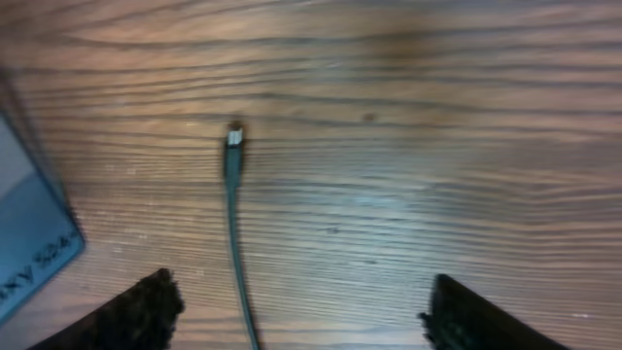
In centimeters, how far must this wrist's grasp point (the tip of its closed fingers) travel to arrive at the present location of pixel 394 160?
6.6

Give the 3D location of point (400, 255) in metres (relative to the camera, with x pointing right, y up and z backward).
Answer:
(0.045, -0.039, -0.152)

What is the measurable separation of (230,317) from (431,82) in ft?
0.580

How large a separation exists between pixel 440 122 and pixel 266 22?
0.077 metres

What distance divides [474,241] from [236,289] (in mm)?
131

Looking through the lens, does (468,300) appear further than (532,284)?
No

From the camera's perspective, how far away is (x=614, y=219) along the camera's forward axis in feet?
0.408

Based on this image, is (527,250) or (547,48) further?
(527,250)

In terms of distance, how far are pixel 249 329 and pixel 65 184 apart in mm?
139

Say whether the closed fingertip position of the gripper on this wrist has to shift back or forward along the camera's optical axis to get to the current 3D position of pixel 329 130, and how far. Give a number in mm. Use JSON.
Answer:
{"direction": "forward", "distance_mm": 38}

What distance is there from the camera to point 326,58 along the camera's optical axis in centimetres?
12.1

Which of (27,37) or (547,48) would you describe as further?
(27,37)

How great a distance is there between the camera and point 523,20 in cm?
10.4

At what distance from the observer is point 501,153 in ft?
0.401

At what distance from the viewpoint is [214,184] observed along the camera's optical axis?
15.7cm

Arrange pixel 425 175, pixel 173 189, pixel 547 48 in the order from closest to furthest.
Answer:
pixel 547 48
pixel 425 175
pixel 173 189

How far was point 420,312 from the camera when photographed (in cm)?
16.4

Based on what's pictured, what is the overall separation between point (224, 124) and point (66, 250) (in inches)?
5.49

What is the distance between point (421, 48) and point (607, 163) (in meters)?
0.082

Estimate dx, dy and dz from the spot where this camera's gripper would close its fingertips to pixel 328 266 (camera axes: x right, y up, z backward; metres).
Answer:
(0.011, -0.014, -0.069)

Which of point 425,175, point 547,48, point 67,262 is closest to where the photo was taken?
point 547,48

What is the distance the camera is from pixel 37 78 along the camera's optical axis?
0.151 m

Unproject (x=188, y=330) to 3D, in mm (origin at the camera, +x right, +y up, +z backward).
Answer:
(-82, -106, -213)

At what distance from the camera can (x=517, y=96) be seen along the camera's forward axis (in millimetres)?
113

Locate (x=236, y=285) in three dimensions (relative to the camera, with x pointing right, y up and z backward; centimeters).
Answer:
(-4.2, -6.5, -18.4)

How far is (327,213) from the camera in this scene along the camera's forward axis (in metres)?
0.151

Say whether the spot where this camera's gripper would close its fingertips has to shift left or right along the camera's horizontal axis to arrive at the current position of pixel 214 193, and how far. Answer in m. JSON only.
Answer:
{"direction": "left", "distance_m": 0.047}
